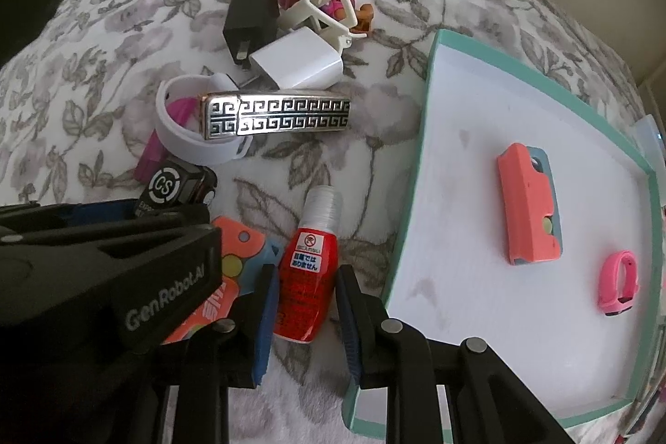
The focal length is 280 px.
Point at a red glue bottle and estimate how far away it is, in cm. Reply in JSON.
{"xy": [306, 279], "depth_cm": 11.9}
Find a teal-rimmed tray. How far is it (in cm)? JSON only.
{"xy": [459, 181], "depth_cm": 14.4}
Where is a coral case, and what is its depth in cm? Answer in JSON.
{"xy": [529, 213], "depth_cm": 11.5}
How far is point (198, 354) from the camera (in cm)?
6.4
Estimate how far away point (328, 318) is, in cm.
13.1
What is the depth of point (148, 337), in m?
0.039
